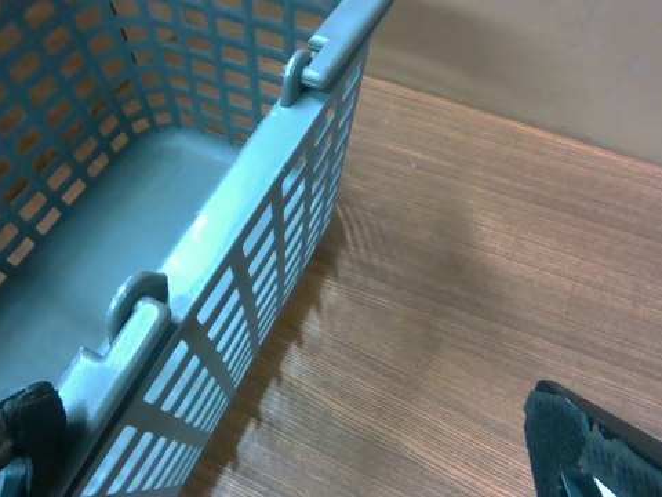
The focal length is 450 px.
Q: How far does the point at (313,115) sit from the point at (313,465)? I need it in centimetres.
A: 27.9 centimeters.
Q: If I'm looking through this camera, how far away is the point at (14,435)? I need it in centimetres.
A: 7.2 centimeters.
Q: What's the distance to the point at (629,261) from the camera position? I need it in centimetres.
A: 43.7 centimeters.
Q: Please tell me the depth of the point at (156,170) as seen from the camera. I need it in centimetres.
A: 45.8 centimeters.
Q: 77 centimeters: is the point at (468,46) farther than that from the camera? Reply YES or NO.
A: NO.
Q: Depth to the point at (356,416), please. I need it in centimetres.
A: 36.6 centimeters.
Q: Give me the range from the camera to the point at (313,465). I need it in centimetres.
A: 34.7 centimeters.
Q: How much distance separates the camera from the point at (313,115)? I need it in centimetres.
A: 17.9 centimeters.
